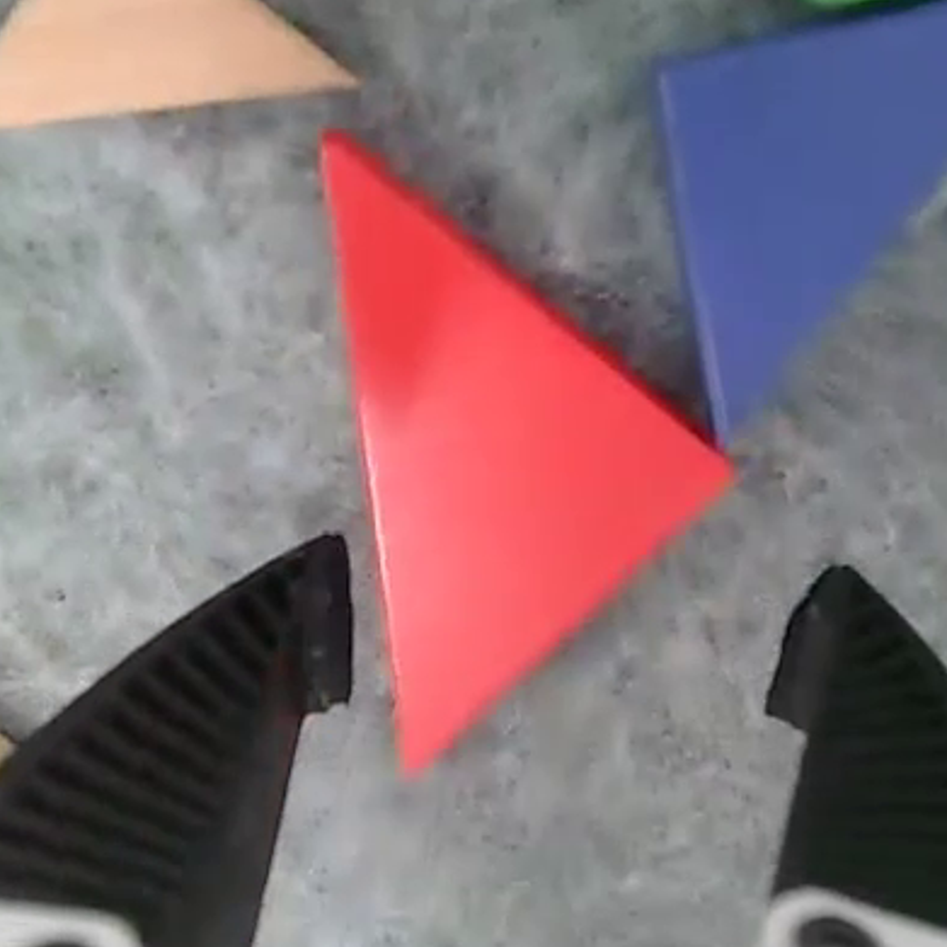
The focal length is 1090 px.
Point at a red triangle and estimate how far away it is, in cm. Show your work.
Position in the image: (488, 427)
Opposite edges: (362, 453), (674, 412)
Apparent span = sqrt((674 - 362)^2 + (453 - 412)^2) = 315 px
Real span ≈ 4.0 cm
Depth = focal length * real span / apparent span = 1090 * 4.0 / 315 = 13.8 cm
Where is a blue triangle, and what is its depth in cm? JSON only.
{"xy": [824, 182], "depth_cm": 12.5}
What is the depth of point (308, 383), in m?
0.148
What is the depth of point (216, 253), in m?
0.141
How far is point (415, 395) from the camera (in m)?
0.137
